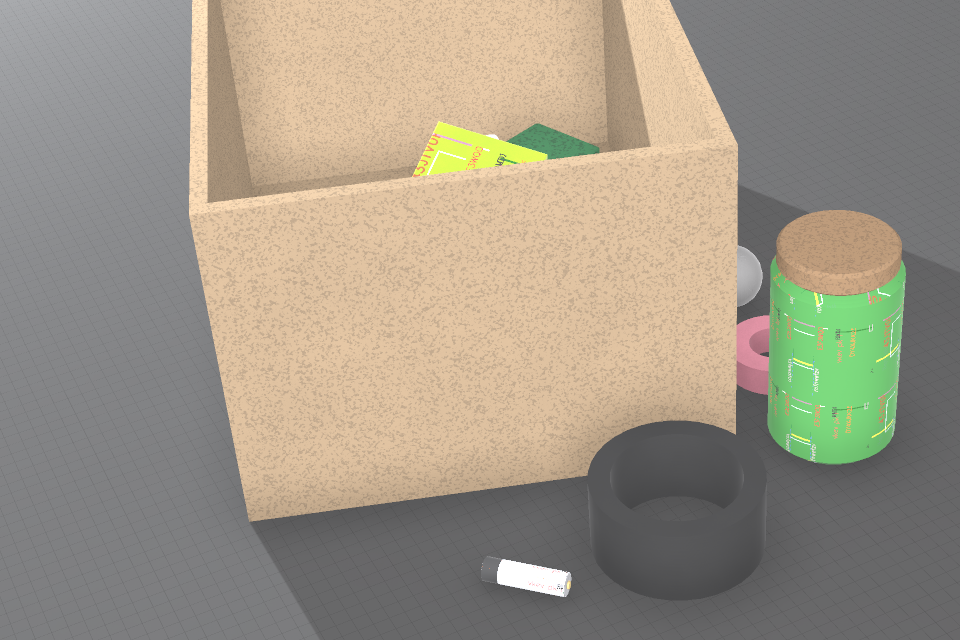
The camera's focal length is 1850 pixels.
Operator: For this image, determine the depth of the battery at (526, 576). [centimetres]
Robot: 104.5
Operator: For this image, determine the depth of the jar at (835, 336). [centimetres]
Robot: 105.9
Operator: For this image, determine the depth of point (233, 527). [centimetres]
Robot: 111.6
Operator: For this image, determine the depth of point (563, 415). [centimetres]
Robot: 110.2
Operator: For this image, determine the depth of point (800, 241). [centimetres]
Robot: 107.0
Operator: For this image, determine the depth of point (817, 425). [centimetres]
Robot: 110.0
